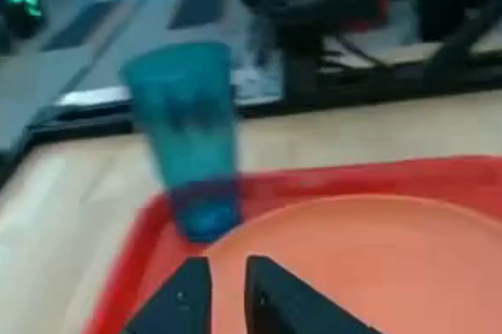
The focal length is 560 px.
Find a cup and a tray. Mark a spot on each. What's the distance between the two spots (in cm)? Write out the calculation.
Cup: at (177, 76), depth ≈ 41.6 cm
Tray: at (497, 186), depth ≈ 46.2 cm
Gap across the image ≈ 28.0 cm
Depth gap = 46.2 - 41.6 = 4.6 cm
Straight-line distance = √(gap across the image² + depth gap²) = √(28.0² + 4.6²) = 28.4 cm
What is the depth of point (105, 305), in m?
0.418
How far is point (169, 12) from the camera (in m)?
4.735
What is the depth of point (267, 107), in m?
0.695
